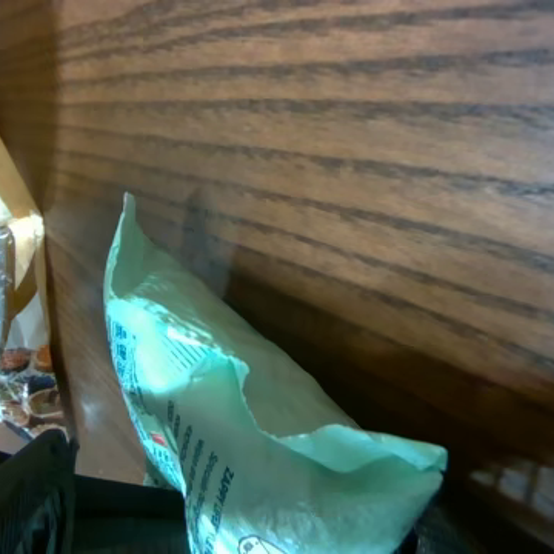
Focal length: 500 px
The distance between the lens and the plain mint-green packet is 7.0 cm.
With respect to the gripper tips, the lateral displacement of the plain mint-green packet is 0.9 cm right.
